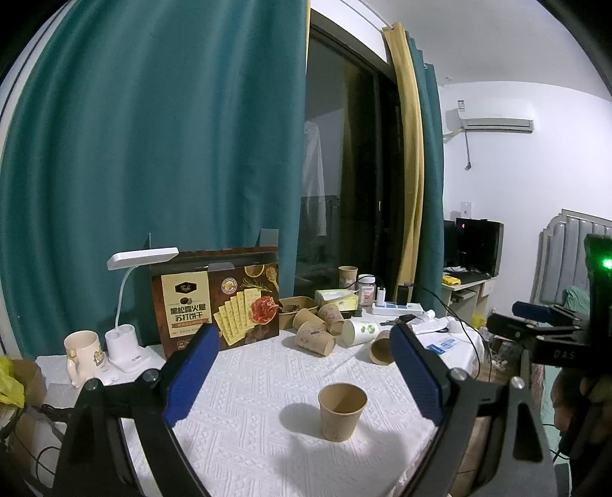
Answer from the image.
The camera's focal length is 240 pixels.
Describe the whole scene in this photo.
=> A table in a room holds several paper cups, a desk lamp, a mug, a large food box and other small items, with one cup standing upright near the front. Behind it are long curtains and a dark window, and an air conditioner is mounted on the wall to the right. Parts of a gripper show at the bottom, and another handheld device is at the right edge.
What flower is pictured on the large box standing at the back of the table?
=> A red rose is pictured on the box.
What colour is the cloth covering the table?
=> The cloth covering the table is white.
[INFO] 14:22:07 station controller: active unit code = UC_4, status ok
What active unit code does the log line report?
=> UC_4
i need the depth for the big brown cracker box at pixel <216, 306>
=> Around 52.7 cm
